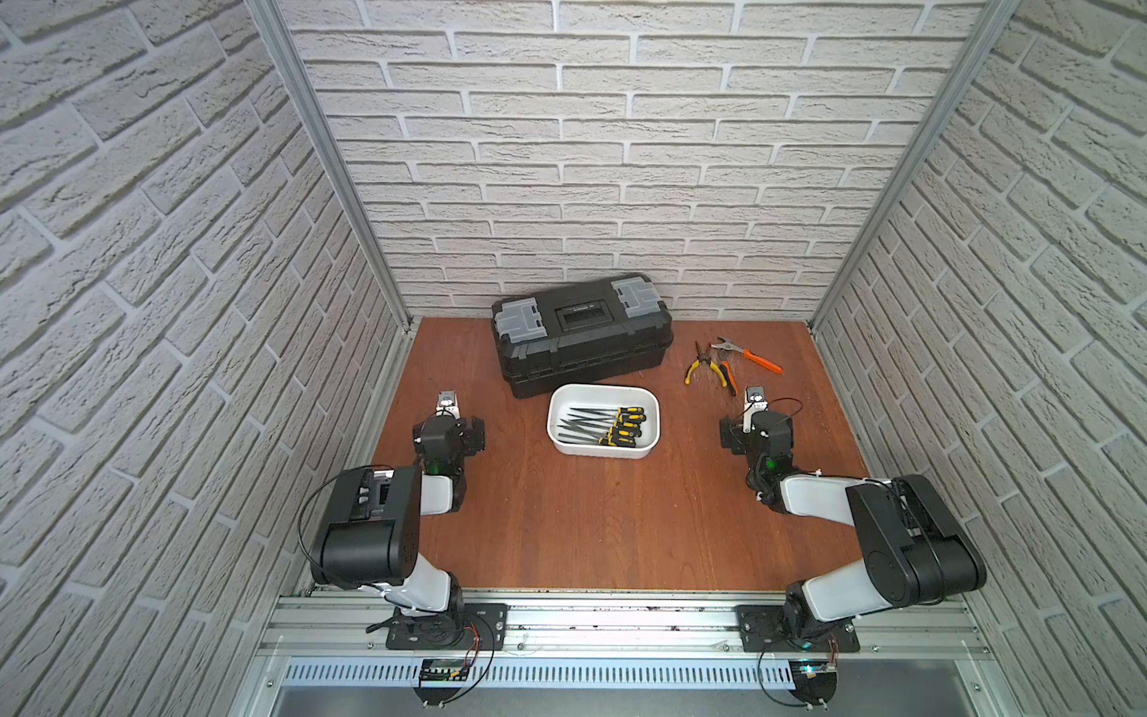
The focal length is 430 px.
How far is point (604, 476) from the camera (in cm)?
94.1
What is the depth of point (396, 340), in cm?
124.0
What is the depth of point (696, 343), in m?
1.180
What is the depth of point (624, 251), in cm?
110.0
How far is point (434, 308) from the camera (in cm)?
125.1
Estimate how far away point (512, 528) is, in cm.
87.4
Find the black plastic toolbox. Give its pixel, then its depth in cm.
(615, 327), 98.0 cm
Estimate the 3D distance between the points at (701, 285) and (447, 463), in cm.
81.0
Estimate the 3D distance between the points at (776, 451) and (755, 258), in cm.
57.4
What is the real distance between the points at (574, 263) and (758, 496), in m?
0.709
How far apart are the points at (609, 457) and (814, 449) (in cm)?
46.9
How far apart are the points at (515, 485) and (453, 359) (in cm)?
40.7
